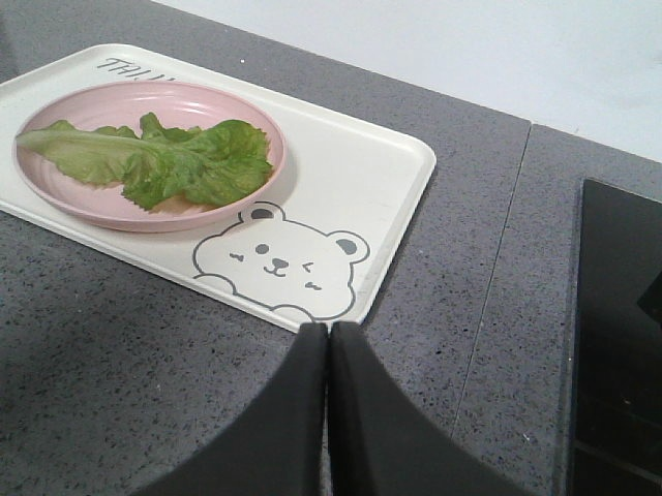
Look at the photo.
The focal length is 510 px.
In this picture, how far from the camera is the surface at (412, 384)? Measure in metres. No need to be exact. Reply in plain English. From where the picture was taken, the surface at (412, 384) is about 0.30 metres away.
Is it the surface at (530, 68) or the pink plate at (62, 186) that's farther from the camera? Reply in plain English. Between the surface at (530, 68) and the pink plate at (62, 186), the one lying at greater depth is the surface at (530, 68).
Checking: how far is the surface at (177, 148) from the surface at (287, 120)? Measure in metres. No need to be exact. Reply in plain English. The real-world distance between the surface at (177, 148) and the surface at (287, 120) is approximately 0.14 metres.
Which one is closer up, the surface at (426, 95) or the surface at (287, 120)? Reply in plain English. Comparing how far the surface at (426, 95) and the surface at (287, 120) are from the camera, the nearer is the surface at (287, 120).
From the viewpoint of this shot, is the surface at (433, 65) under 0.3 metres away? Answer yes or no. no
